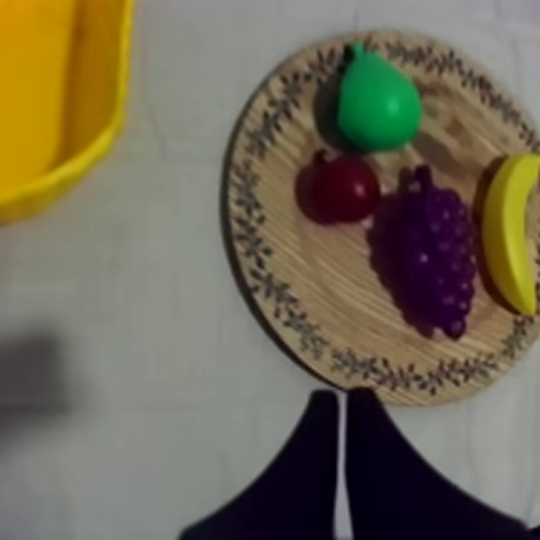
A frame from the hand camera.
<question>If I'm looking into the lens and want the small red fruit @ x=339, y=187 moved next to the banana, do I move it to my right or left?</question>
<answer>Left</answer>
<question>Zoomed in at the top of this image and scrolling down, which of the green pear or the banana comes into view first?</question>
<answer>The green pear</answer>
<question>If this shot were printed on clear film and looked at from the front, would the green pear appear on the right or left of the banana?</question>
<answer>Left</answer>
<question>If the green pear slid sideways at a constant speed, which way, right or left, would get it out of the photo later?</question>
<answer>Left</answer>
